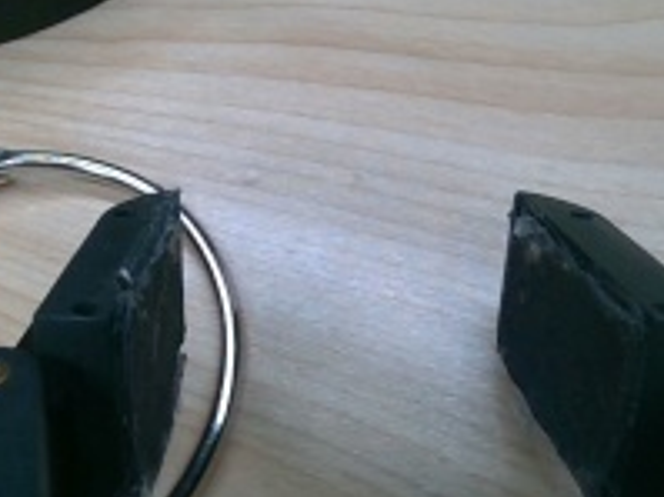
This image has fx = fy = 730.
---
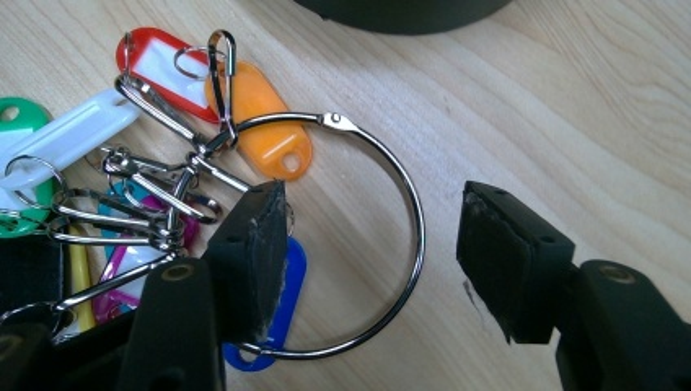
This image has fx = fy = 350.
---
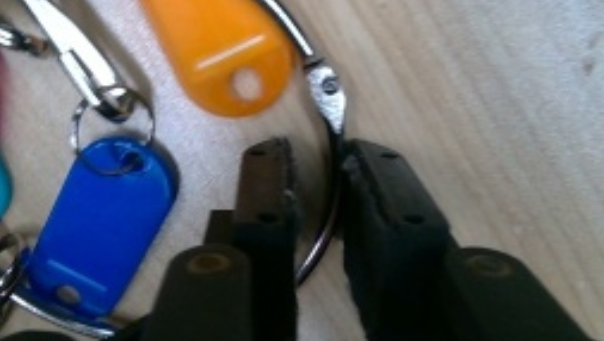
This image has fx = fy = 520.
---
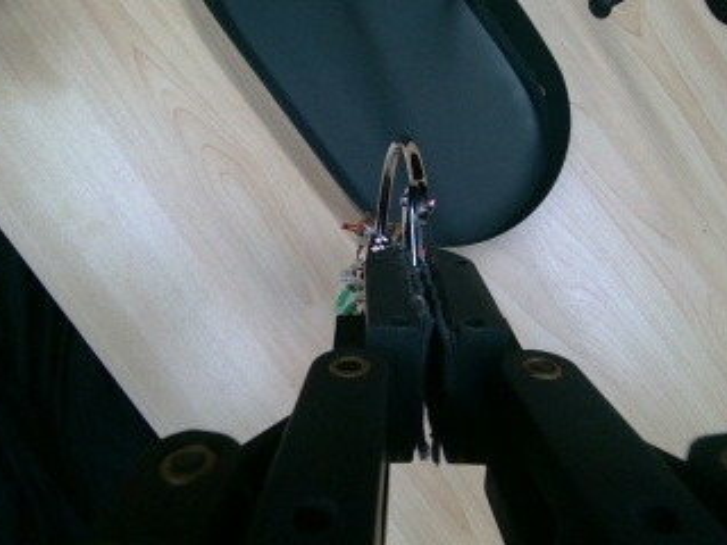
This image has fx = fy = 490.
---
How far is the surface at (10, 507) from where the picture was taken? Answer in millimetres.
approx. 337 mm
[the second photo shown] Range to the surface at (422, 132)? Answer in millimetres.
approx. 137 mm
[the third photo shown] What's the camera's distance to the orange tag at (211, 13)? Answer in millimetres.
approx. 92 mm
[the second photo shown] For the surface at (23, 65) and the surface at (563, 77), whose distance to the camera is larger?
the surface at (563, 77)
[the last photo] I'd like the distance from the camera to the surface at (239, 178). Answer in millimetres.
approx. 326 mm
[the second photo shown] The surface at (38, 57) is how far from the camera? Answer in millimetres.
approx. 121 mm
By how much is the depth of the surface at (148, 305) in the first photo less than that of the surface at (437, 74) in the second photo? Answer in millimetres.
60 mm
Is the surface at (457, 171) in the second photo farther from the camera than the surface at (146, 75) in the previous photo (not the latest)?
yes
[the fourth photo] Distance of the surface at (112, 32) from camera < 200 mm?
no
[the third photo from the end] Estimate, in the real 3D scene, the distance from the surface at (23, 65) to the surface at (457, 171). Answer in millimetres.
approx. 158 mm
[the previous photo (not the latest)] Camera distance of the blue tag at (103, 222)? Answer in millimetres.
approx. 109 mm
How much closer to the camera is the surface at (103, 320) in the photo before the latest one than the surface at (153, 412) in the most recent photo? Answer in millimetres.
211 mm
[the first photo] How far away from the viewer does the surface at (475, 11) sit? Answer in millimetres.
approx. 147 mm
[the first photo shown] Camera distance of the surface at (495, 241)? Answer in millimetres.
approx. 121 mm
